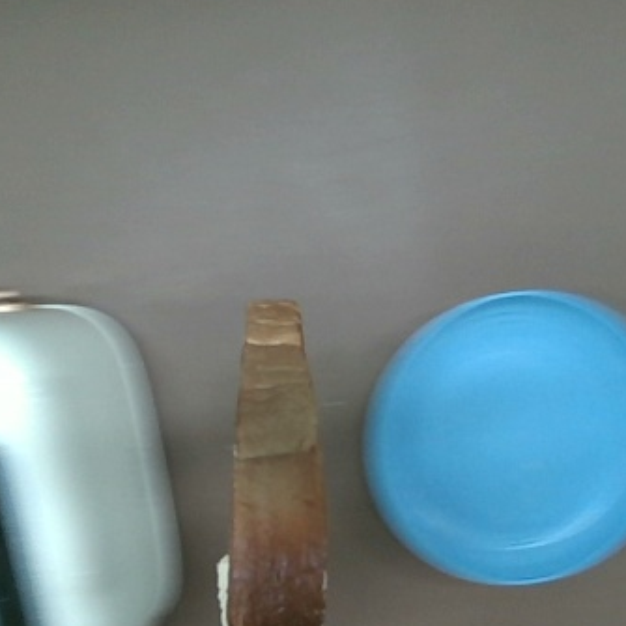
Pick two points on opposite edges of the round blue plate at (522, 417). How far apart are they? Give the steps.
Actual size ≈ 19.8 cm
Edge pixels: (521, 292), (521, 583)
Size in pixels = 583 - 292 = 291 px
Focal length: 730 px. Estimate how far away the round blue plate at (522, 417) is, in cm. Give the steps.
Depth = focal length · actual size / size in pixels = 730 · 19.8 / 291 = 49.7 cm
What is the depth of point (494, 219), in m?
0.473
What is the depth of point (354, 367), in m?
0.489
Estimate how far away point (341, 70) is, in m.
0.455
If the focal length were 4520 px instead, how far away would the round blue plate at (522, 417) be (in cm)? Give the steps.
Depth = focal length · actual size / size in pixels = 4520 · 19.8 / 291 = 307.5 cm
